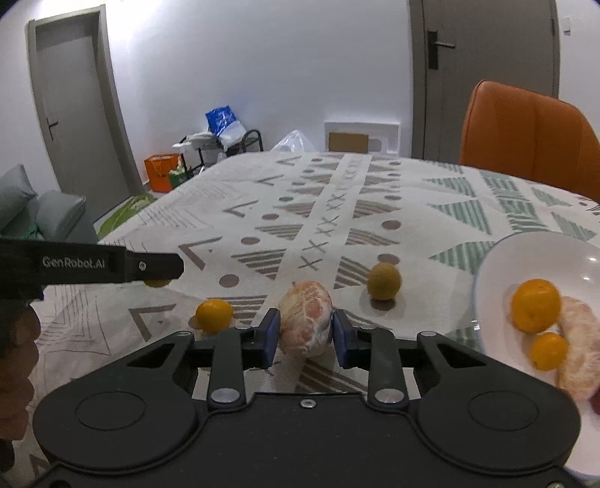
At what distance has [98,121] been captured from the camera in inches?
71.12

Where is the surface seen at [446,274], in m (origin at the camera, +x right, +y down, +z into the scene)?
(0.110, 0.021, 0.204)

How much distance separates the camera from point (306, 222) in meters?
0.285

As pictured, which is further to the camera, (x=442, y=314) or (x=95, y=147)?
(x=95, y=147)

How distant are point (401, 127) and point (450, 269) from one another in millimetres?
1502

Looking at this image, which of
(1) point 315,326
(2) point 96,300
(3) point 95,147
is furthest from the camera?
(3) point 95,147

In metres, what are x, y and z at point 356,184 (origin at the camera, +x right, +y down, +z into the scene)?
(0.063, -0.083, 0.356)

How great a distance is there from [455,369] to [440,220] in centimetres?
22.9

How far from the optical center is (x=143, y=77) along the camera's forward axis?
1.810 m

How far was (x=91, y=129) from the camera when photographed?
1.771 meters

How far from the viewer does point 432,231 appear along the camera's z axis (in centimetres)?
24.8

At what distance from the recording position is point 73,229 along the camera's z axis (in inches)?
42.84

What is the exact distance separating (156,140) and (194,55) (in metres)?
0.931

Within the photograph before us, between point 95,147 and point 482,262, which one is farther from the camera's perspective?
point 95,147

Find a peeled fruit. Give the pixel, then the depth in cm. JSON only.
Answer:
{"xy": [306, 317], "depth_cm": 12.4}

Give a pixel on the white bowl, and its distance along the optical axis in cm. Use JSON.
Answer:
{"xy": [499, 263], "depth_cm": 16.5}

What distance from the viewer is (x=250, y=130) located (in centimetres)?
173.1

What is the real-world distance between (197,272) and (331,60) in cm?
160.1

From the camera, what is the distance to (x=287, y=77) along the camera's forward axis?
152.0cm
